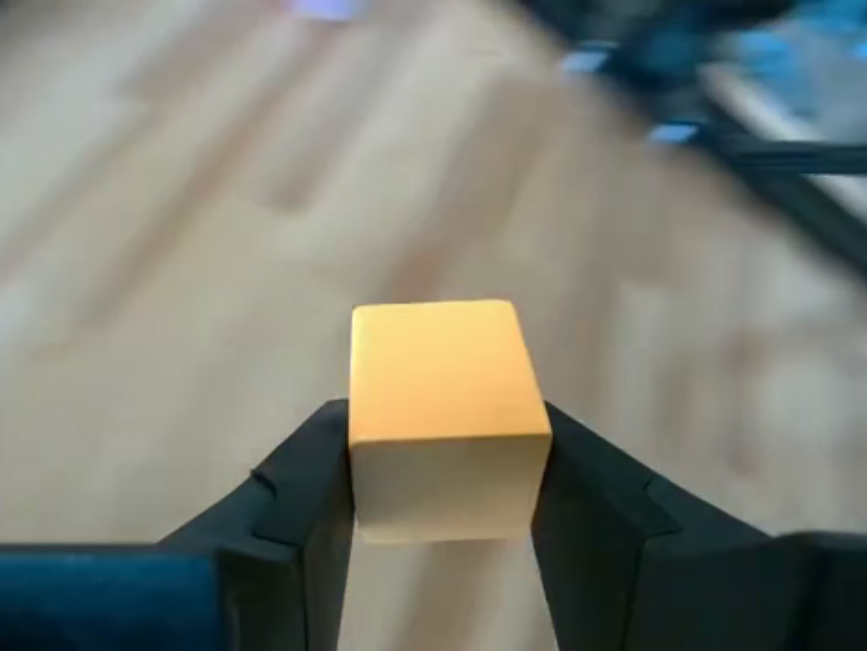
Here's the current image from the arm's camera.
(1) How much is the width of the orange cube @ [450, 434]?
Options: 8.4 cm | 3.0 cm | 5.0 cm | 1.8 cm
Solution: 3.0 cm
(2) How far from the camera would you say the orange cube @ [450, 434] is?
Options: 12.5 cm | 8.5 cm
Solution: 8.5 cm
